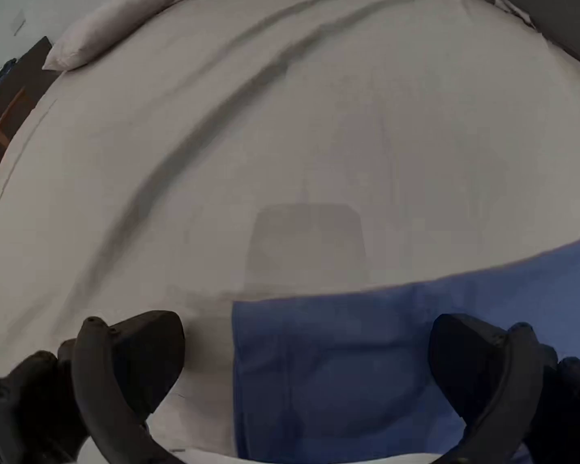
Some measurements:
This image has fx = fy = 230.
Operator: point (154, 243) further from lens than point (208, 90)
1: Yes
2: No
Robot: 2
Operator: From the camera, how far is point (456, 295)?
1: 45 mm
2: 83 mm
Robot: 2
Operator: From where the camera stands, is point (399, 204) or point (330, 36) closer?
1: point (399, 204)
2: point (330, 36)
Robot: 1
Operator: Is the gap between the camera and point (281, 31) smaller than 80 mm?
1: Yes
2: No
Robot: 2
